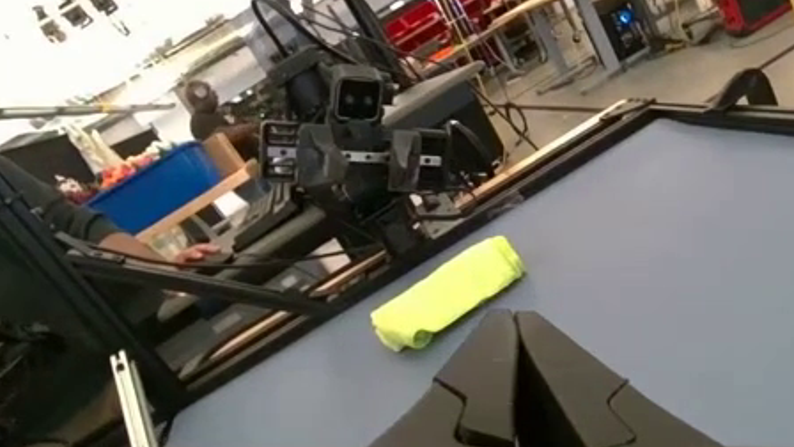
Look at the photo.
Question: Tell me how far into the scene the towel at pixel x=449, y=293 sits, measured from the camera. Measure in inches. Just the number.
Answer: 21.8

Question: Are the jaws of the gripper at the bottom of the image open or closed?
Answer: The jaws appear to be closed, with their tips together.

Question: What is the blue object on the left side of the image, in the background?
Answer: It is a blue bin filled with assorted colorful items.

Question: How far does the towel at pixel x=449, y=293 extend at its longest? Measure in inches. Just the number.
Answer: 6.3

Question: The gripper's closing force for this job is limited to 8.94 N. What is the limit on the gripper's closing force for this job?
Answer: 8.94 N

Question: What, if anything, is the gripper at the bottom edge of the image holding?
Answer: The gripper is not holding anything.

Question: Could you tell me the width of the towel at pixel x=449, y=293? Measure in inches. Just the number.
Answer: 2.1

